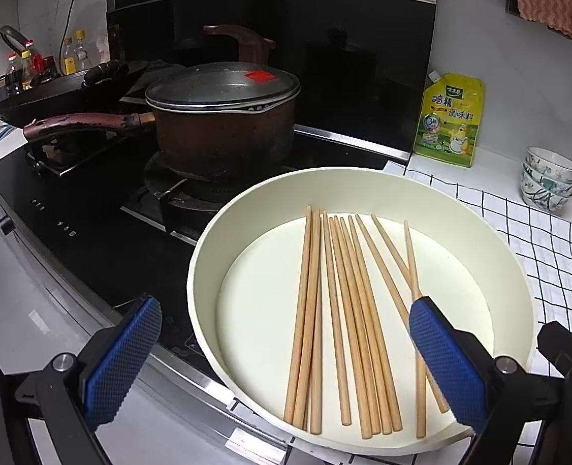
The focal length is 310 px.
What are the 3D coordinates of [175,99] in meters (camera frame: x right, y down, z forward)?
(-0.116, -0.137, 0.289)

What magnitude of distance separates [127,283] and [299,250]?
0.624 feet

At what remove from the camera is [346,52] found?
18.94 inches

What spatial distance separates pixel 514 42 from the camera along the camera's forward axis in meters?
0.375

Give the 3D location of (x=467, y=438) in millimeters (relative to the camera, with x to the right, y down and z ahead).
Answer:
(146, 171, 180)

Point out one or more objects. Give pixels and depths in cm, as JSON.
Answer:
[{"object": "stove", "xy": [93, 195], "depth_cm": 42.8}]

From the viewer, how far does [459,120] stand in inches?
19.86

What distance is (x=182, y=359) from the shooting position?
0.807 ft

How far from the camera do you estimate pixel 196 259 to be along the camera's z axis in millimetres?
225

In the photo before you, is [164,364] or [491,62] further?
[491,62]

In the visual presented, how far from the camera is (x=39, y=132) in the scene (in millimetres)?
255

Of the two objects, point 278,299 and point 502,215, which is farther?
point 502,215

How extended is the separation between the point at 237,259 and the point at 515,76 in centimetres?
58.6

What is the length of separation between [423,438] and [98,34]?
3.804 ft

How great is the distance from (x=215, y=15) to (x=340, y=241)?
1.823ft

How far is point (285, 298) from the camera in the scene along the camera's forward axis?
0.895ft

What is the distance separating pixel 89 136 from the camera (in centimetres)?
53.8

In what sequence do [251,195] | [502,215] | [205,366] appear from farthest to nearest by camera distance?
[502,215]
[251,195]
[205,366]
